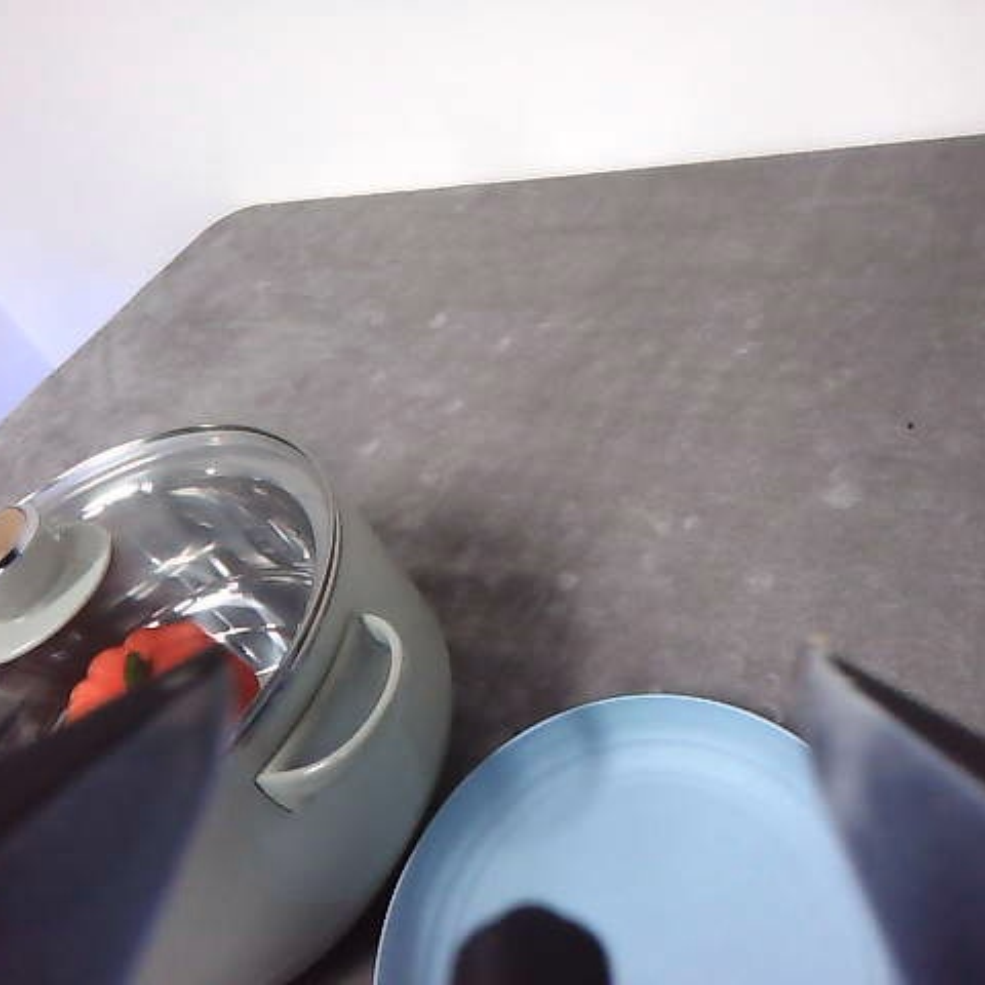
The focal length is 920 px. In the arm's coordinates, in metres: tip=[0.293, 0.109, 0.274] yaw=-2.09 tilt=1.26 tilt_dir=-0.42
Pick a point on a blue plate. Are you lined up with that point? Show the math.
Blue plate: at (657, 819)
Going straight down, the gripper lands: below the image
Gap right in the image ≈ -0.014 m
Gap up in the image ≈ 0.121 m
Image right, in the arm's axes = (cos(yaw), sin(yaw)) = (cos(-2.09), sin(-2.09)) = (-0.496, -0.868)
Image up, in the arm's axes = (-sin(yaw), cos(yaw)) = (0.868, -0.496)
Move = gap right × image right + gap up × image up = -0.014 × (-0.496, -0.868) + 0.121 × (0.868, -0.496) = (0.112, -0.048) m
Goal = tip + move = (0.293, 0.109) + (0.112, -0.048) = (0.405, 0.061) m
Length of the move = √(0.112² + (-0.048)²) = 0.122 m
Lined up (within 0.02 m)? 0.122 ≥ 0.02, so no
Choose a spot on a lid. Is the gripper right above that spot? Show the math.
Lid: at (198, 524)
Going straight down, the gripper lands: below the image
Gap right in the image ≈ -0.216 m
Gap up in the image ≈ 0.266 m
Image right, in the arm's axes = (cos(yaw), sin(yaw)) = (cos(-2.09), sin(-2.09)) = (-0.496, -0.868)
Image up, in the arm's axes = (-sin(yaw), cos(yaw)) = (0.868, -0.496)
Move = gap right × image right + gap up × image up = -0.216 × (-0.496, -0.868) + 0.266 × (0.868, -0.496) = (0.338, 0.056) m
Goal = tip + move = (0.293, 0.109) + (0.338, 0.056) = (0.631, 0.165) m
Length of the move = √(0.338² + 0.056²) = 0.343 m
Lined up (within 0.02 m)? 0.343 ≥ 0.02, so no
